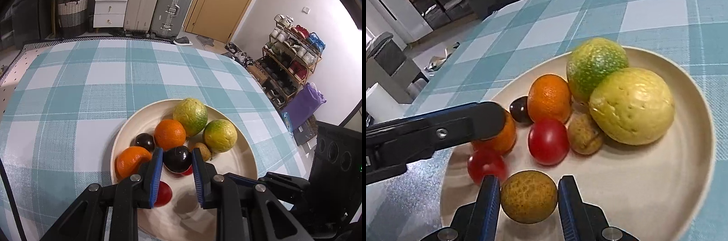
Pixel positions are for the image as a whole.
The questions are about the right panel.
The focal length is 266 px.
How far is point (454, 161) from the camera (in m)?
0.205
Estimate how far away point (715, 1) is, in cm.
19.9
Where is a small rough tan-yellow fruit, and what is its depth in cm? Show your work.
Pixel: (528, 197)
Edges: (528, 170), (528, 224)
Apparent size = 224 - 170 = 54 px
Actual size ~ 2.5 cm
Distance from the camera = focal length * actual size / apparent size = 266 * 2.5 / 54 = 12.3 cm
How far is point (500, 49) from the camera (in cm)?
36.1
